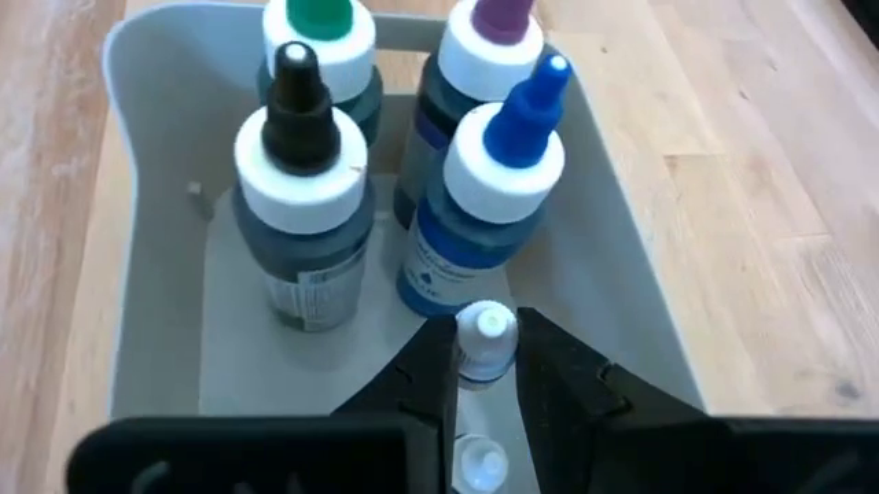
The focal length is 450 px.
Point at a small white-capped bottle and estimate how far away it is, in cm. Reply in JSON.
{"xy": [484, 336], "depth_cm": 9.4}
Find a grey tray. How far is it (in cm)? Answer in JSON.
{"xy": [151, 218], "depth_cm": 13.0}
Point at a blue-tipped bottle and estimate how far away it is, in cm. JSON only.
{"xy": [489, 206], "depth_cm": 10.7}
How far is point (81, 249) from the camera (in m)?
0.168
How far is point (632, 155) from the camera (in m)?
0.252
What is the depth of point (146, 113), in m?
0.126
